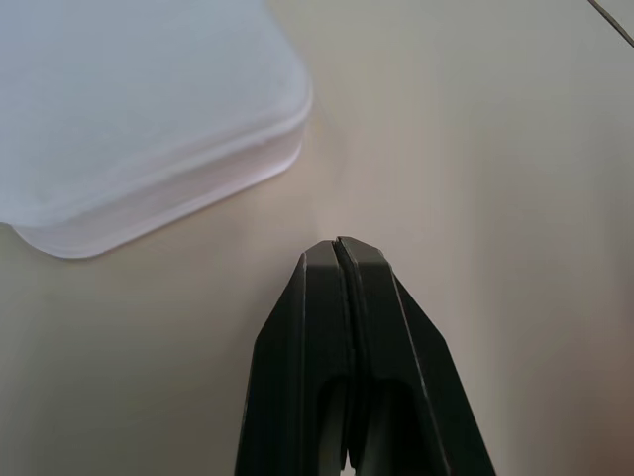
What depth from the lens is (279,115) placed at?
0.10 meters

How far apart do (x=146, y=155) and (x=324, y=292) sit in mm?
56

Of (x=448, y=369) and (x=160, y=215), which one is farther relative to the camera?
(x=160, y=215)

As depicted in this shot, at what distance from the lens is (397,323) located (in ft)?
0.20

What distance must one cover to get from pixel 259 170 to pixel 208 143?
0.68 inches

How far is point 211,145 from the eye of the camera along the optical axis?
3.80 inches

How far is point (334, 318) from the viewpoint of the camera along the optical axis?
0.06m

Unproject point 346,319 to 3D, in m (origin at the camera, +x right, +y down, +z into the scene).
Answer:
(0.006, 0.013, 0.063)

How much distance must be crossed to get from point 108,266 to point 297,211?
0.05m

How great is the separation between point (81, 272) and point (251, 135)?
0.06 meters

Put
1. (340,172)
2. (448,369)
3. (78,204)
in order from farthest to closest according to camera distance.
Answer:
1. (340,172)
2. (78,204)
3. (448,369)

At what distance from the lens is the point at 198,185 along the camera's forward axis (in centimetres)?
10.0

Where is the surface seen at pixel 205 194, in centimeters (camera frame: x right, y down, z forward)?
(-2.8, -1.1, 10.4)

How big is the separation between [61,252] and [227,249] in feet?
0.13

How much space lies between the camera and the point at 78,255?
0.10 meters

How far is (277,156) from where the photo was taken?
0.357 ft

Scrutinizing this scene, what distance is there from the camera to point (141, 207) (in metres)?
0.09

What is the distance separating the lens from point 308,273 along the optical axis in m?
0.07

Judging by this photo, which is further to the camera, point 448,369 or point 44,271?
point 44,271

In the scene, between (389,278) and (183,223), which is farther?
(183,223)

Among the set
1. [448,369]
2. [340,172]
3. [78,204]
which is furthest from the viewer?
[340,172]

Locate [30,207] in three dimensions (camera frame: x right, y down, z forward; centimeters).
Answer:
(-6.1, -0.6, 8.3)
